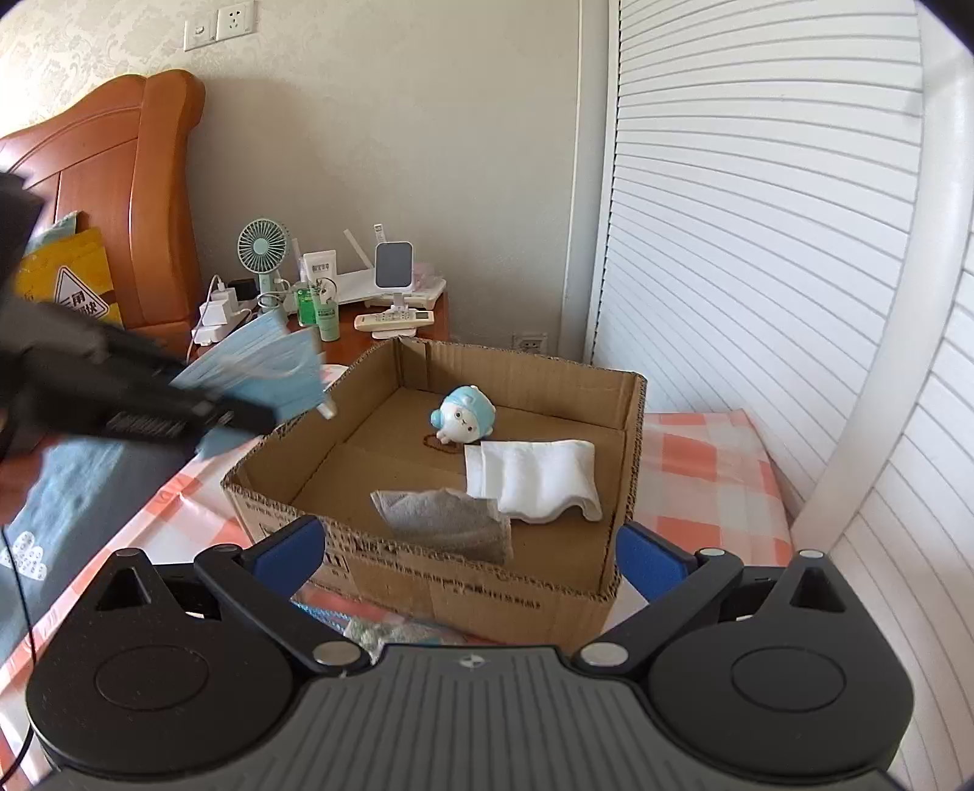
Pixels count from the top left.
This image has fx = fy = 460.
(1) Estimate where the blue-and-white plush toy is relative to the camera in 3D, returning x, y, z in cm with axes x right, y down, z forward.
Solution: (-0.8, 0.0, 37.2)
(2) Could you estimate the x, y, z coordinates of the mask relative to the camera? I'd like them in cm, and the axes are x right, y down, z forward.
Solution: (-10.4, -2.5, 20.6)
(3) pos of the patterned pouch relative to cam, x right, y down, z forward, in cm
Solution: (-4.8, 12.6, 23.8)
